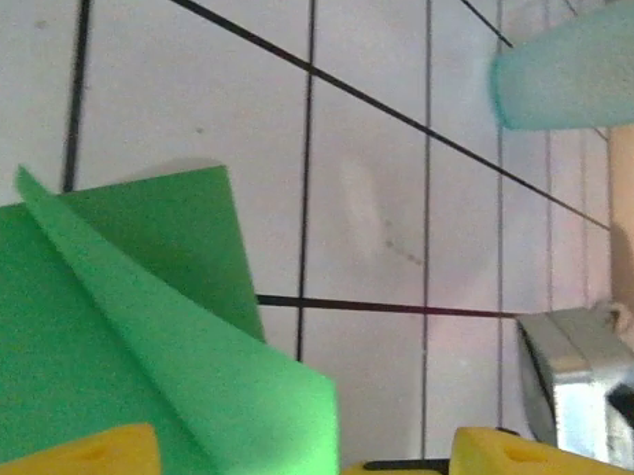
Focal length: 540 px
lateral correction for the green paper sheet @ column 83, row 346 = Left.
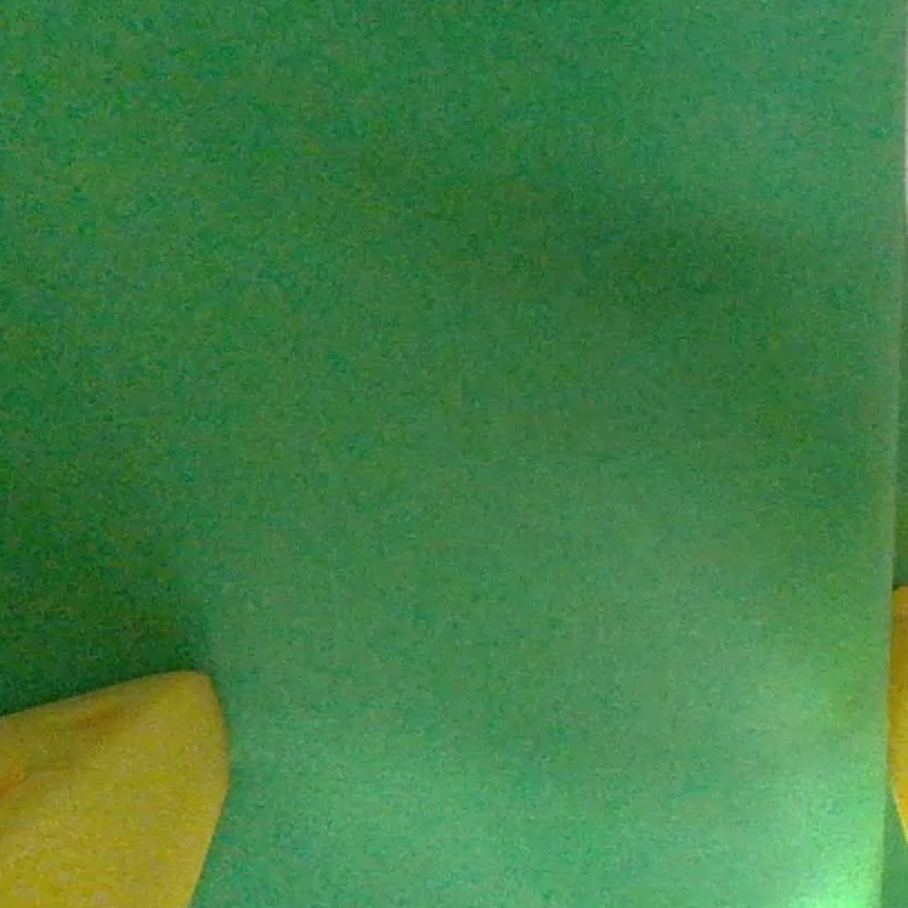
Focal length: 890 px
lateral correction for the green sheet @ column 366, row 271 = Left.
